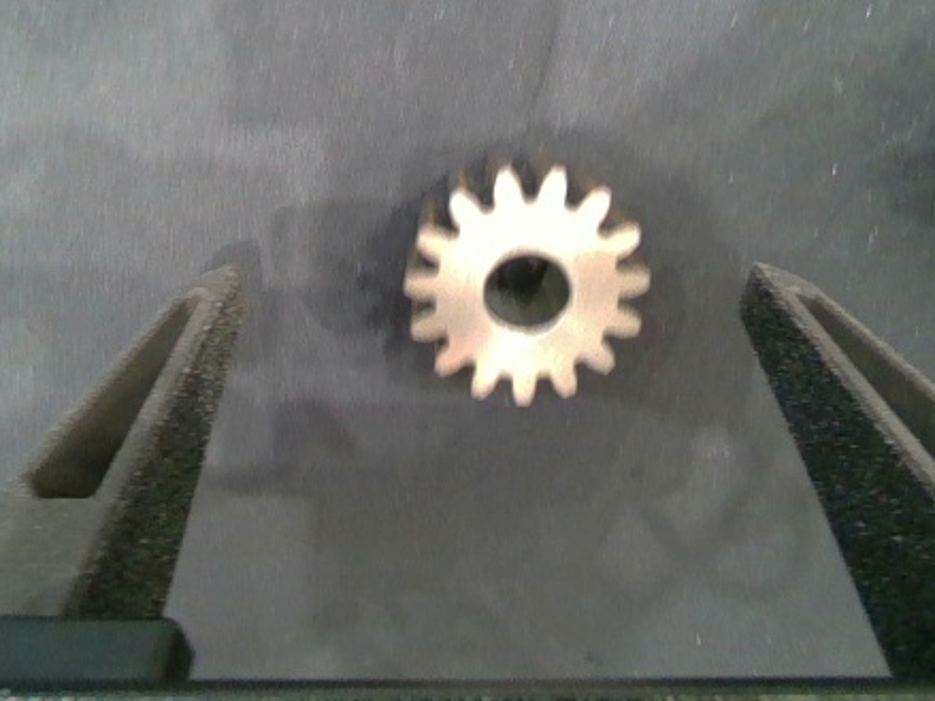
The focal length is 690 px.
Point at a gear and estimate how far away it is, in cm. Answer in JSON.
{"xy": [539, 243], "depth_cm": 11.7}
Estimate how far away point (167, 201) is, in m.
0.138
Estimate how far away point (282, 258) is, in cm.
14.2
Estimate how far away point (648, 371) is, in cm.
15.0
